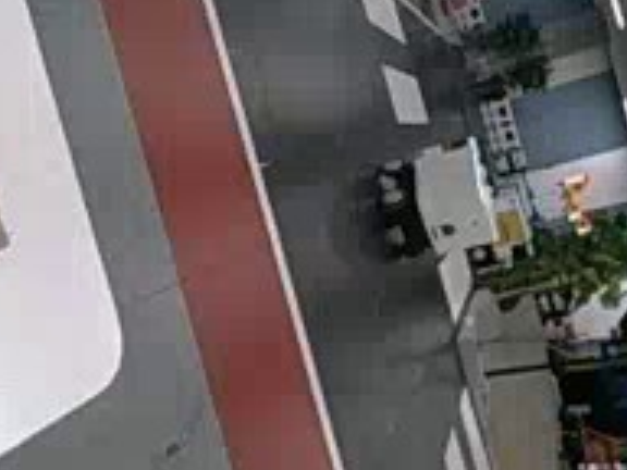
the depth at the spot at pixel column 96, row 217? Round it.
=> I'd say 183cm.
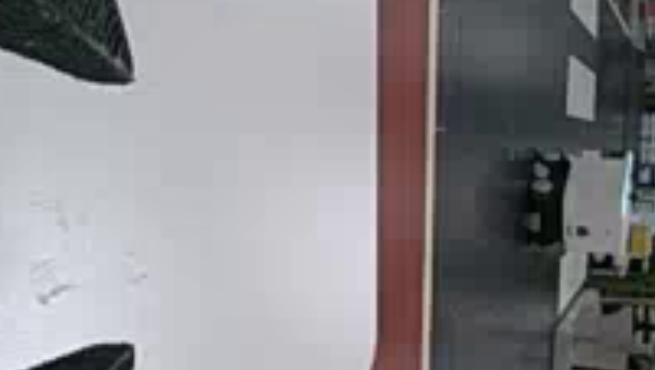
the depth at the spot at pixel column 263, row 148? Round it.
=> I'd say 43cm.
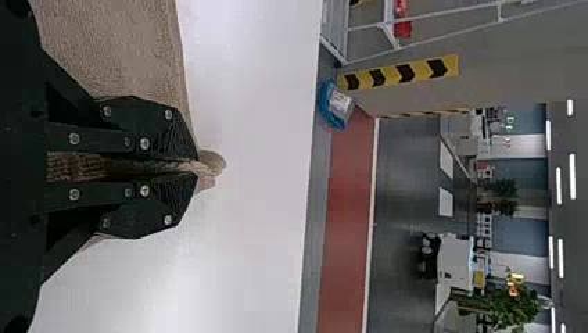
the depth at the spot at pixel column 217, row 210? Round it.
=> I'd say 27cm.
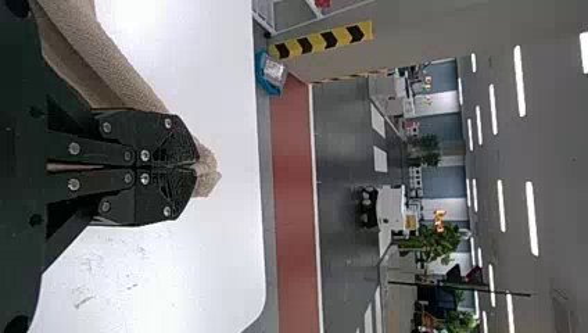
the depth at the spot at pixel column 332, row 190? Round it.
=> I'd say 369cm.
